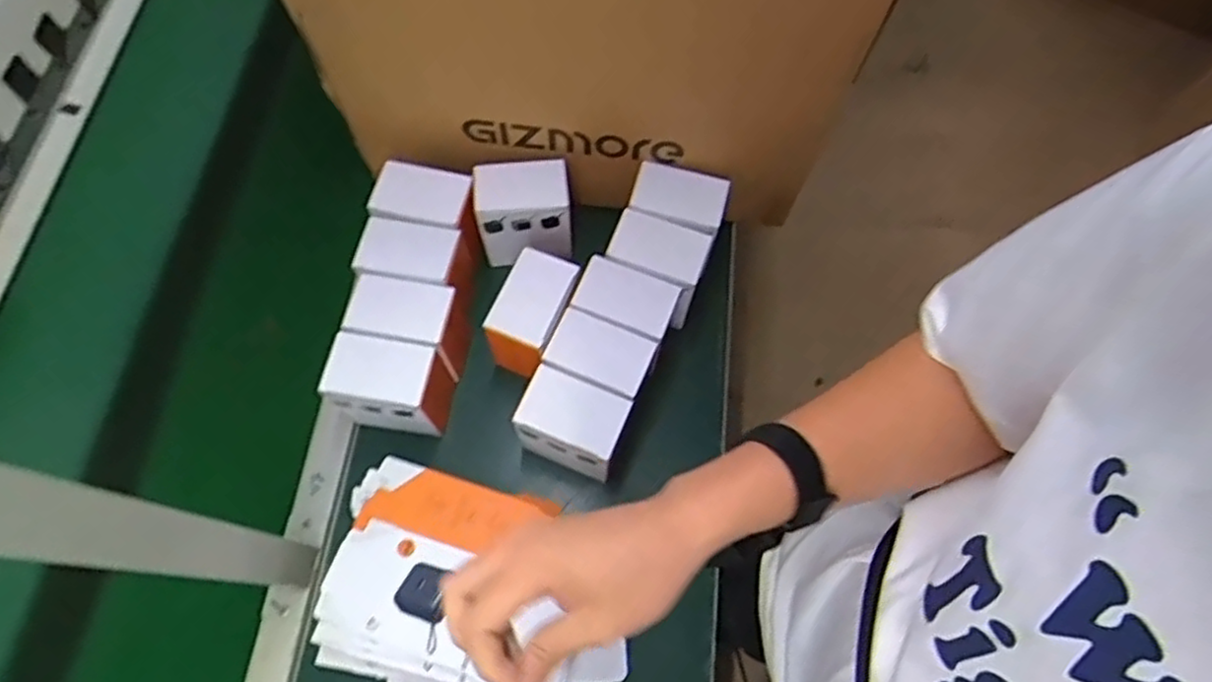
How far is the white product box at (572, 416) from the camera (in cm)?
69.8
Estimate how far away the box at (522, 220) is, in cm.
78.3
